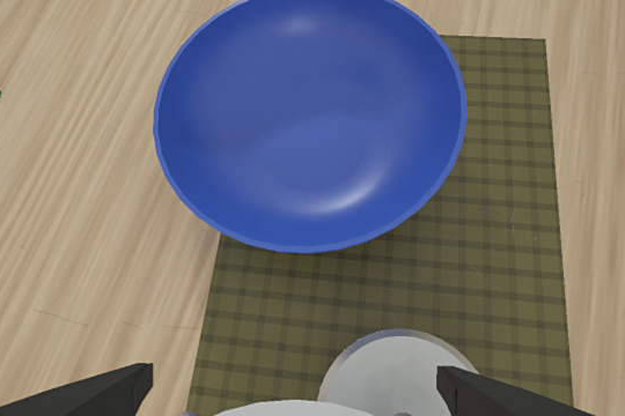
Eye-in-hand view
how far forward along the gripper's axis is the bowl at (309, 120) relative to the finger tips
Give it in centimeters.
Roughly 17.4 centimeters ahead of the tips.

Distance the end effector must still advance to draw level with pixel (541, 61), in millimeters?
Roughly 181 millimeters.

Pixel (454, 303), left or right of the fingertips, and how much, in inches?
Just about 3.6 inches to the right.

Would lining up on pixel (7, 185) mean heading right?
No

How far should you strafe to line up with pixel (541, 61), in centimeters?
Something like 17.0 centimeters to the right.

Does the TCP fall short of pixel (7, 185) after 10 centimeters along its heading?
Yes

